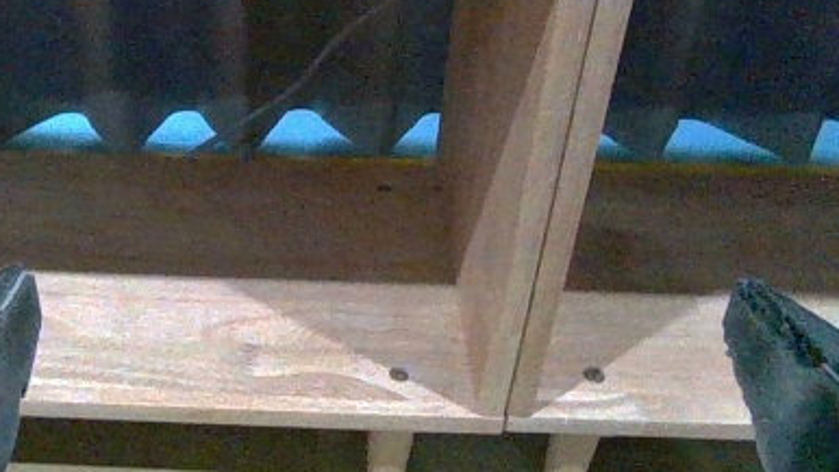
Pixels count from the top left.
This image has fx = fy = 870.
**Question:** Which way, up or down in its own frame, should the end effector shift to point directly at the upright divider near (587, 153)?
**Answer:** down

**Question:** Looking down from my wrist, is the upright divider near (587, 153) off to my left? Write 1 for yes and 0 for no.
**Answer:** 0

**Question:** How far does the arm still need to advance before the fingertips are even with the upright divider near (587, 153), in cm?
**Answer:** 32.1 centimeters

